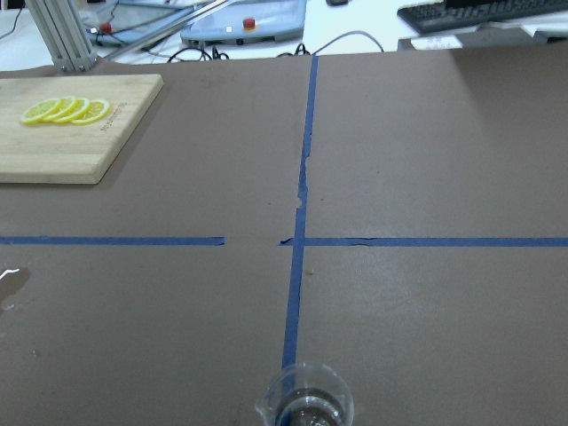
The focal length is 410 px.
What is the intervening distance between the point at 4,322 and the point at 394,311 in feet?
1.078

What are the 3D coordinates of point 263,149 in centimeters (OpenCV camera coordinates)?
(-2.7, -7.5, 49.7)

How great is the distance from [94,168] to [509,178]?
45.4cm

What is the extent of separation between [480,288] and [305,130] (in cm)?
28.3

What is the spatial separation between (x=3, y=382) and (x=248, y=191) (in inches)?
10.60

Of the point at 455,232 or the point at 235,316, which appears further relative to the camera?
the point at 455,232

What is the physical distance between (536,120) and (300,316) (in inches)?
15.15

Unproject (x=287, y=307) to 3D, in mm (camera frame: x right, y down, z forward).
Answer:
(2, 79, 338)

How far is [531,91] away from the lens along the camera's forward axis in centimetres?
53.8

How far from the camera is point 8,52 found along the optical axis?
1075 mm

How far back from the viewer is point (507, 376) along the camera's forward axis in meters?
0.284

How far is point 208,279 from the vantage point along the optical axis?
36.5cm

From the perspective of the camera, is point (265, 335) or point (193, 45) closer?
point (265, 335)

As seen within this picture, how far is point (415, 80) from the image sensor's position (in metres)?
0.583

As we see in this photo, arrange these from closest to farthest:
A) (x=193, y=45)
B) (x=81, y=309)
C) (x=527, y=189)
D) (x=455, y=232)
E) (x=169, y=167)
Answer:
(x=81, y=309) < (x=455, y=232) < (x=527, y=189) < (x=169, y=167) < (x=193, y=45)

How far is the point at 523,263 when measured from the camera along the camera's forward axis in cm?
34.9

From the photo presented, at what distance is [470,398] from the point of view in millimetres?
276

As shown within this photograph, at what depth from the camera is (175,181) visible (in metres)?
0.468

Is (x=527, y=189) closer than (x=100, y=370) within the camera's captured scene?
No

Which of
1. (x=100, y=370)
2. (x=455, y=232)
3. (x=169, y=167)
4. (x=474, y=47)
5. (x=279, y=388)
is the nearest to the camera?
(x=279, y=388)

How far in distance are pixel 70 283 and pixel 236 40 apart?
0.743 meters

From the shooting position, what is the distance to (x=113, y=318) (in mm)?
345

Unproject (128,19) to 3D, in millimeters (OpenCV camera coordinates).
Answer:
(-410, -502, 1071)
